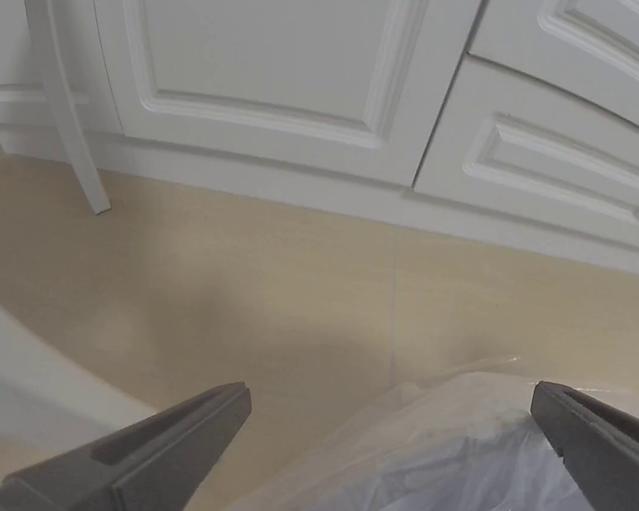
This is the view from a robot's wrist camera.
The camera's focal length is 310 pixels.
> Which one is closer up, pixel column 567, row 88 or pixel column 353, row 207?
Pixel column 567, row 88.
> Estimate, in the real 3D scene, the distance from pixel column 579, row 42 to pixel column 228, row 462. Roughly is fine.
51 centimeters.
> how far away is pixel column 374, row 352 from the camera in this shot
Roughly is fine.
34 centimeters.
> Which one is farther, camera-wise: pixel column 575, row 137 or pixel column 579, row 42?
Pixel column 575, row 137.
